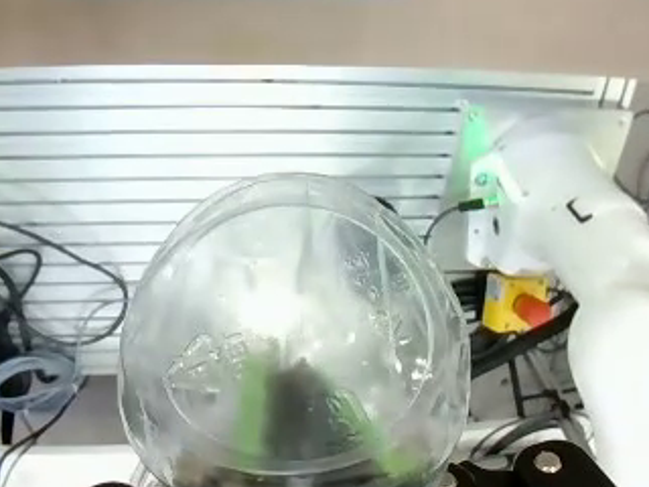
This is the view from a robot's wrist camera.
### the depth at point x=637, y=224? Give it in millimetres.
709 millimetres

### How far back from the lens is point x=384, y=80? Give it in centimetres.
78.6 centimetres

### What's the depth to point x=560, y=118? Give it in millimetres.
845 millimetres

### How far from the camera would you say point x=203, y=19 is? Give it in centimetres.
56.0 centimetres

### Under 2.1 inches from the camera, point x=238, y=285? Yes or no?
no

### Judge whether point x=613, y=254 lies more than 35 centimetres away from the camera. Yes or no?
yes

